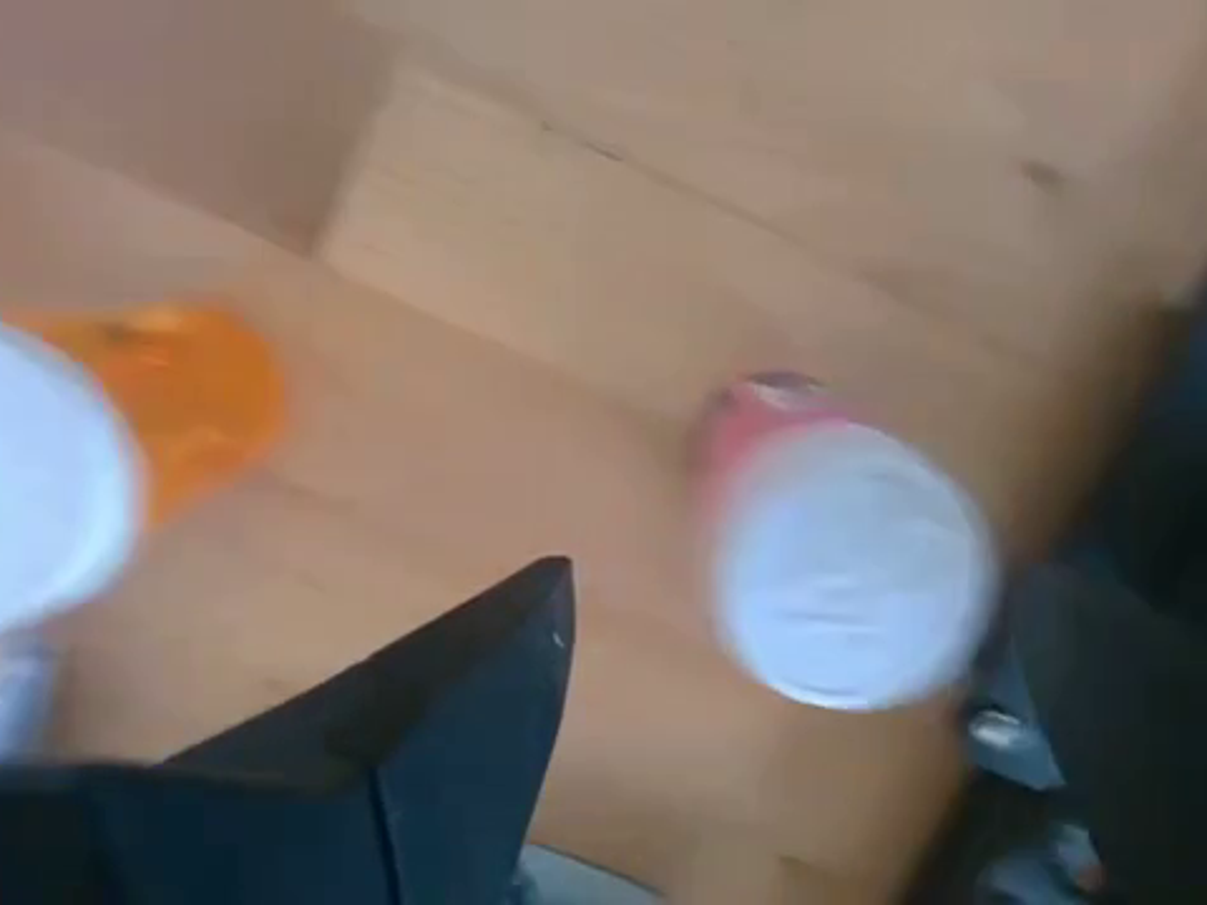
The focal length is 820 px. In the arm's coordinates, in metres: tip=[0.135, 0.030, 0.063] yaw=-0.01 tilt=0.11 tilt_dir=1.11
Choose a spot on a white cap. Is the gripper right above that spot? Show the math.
White cap: pixel (31, 461)
Going straight down, the gripper lands at: (754, 443)
Error right in the picture ≈ -0.104 m
Error up in the picture ≈ 0.016 m (measured in the arm's xy plane; from this camera angle, the point appears below the landing spot)
Picture right, in the arm's axes = (cos(yaw), sin(yaw)) = (cos(-0.01), sin(-0.01)) = (1.000, -0.010)
Picture up, in the arm's axes = (-sin(yaw), cos(yaw)) = (0.010, 1.000)
Move = error right × picture right + error up × picture up = -0.104 × (1.000, -0.010) + 0.016 × (0.010, 1.000) = (-0.104, 0.017) m
Goal = tip + move = (0.135, 0.030) + (-0.104, 0.017) = (0.031, 0.047) m
Distance to move = √((-0.104)² + 0.017²) = 0.105 m
Lined up (within 0.02 m)? 0.105 ≥ 0.02, so no
